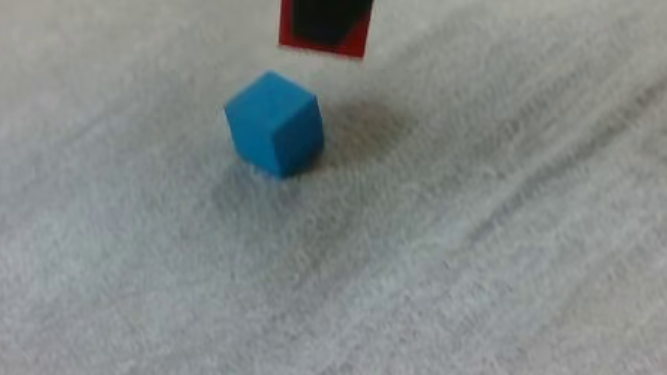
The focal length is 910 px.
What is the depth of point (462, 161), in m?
0.55
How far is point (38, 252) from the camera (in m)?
0.52
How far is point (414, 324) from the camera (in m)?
0.48
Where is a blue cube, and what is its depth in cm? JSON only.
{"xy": [276, 128], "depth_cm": 52.0}
